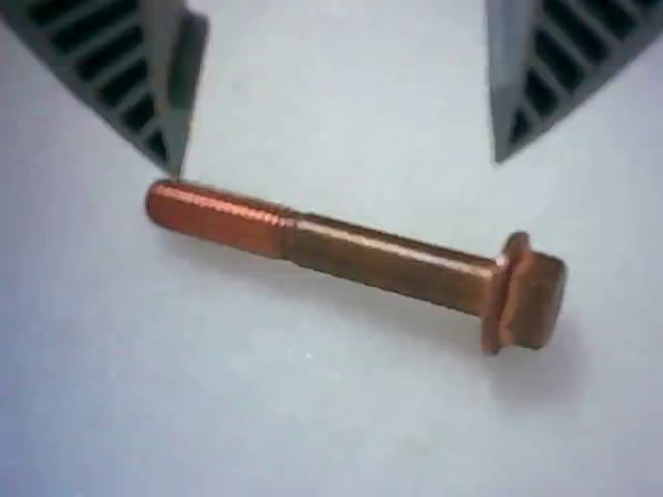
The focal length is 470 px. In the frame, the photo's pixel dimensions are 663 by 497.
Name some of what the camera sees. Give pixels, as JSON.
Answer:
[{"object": "bolt", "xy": [352, 260]}]

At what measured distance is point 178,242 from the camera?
211mm

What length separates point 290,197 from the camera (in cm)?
19.7
